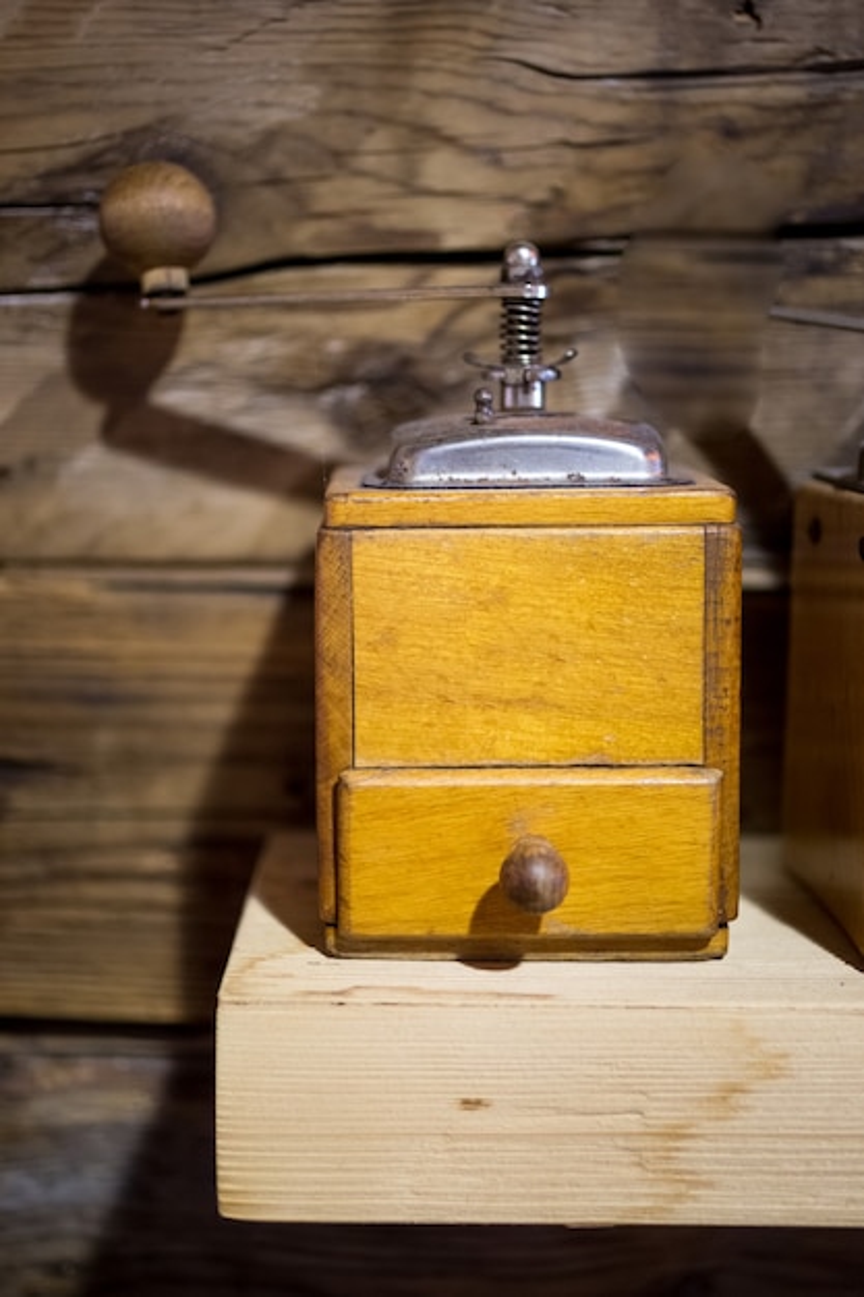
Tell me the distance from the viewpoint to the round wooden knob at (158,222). approximately 67.7cm
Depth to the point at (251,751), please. approximately 76.6cm
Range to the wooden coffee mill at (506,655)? approximately 61.1cm
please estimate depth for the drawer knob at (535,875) approximately 59.3cm
